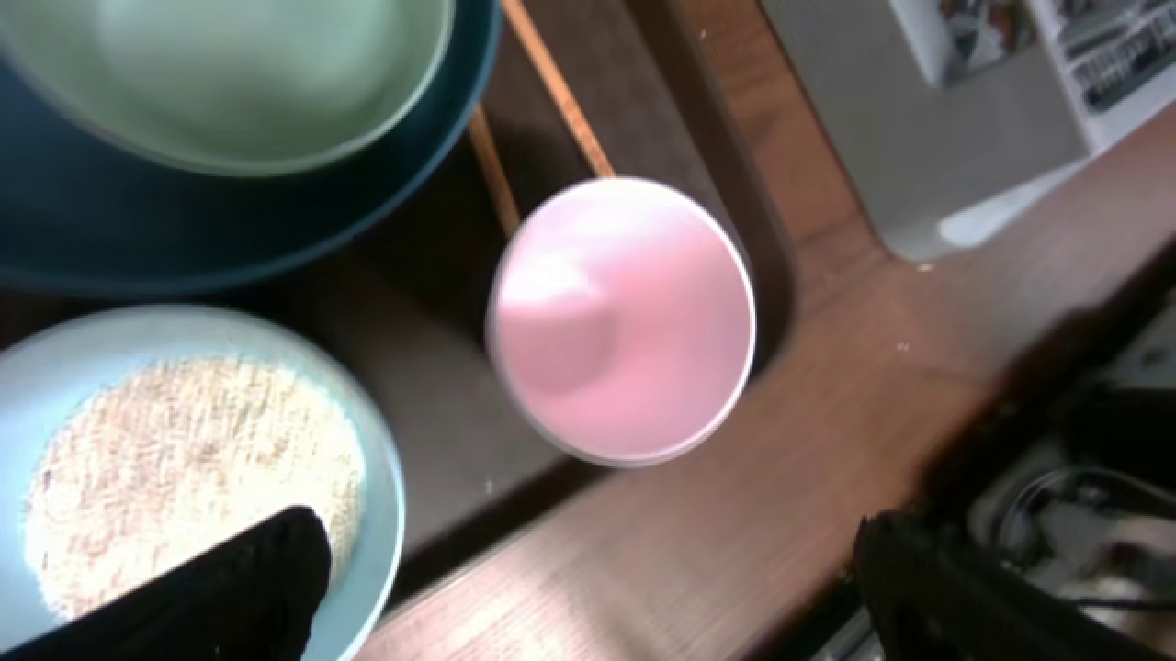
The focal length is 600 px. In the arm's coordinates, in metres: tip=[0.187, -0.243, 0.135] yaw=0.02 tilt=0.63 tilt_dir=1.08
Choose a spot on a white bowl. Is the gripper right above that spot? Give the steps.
White bowl: at (70, 360)
Where the gripper would land: (467, 448)
Gap right in the picture ≈ -0.108 m
Gap up in the picture ≈ 0.029 m
Picture right, in the arm's axes = (cos(yaw), sin(yaw)) = (cos(0.02), sin(0.02)) = (1.000, 0.020)
Picture up, in the arm's axes = (-sin(yaw), cos(yaw)) = (-0.020, 1.000)
Move = gap right * picture right + gap up * picture up = -0.108 * (1.000, 0.020) + 0.029 * (-0.020, 1.000) = (-0.109, 0.027) m
Target = tip + move = (0.187, -0.243) + (-0.109, 0.027) = (0.078, -0.216) m
Distance to move = sqrt((-0.109)^2 + 0.027^2) = 0.112 m
Lined up (within 0.02 m)? 0.112 >= 0.02, so no
